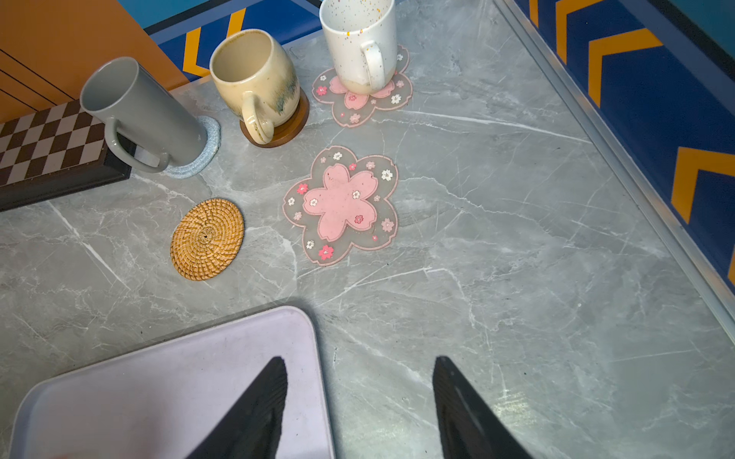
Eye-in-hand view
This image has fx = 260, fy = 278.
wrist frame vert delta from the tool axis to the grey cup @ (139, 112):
up 2.4in
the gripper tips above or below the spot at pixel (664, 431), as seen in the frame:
above
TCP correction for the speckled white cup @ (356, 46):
left 0.3in and up 5.0in
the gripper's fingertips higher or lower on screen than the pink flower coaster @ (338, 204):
lower
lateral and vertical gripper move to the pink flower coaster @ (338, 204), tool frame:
left 1.2in and down 1.5in
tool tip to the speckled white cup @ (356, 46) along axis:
11.4in
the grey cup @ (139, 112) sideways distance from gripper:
left 10.6in
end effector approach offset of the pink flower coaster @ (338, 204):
9.5in
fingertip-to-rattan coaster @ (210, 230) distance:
12.9in
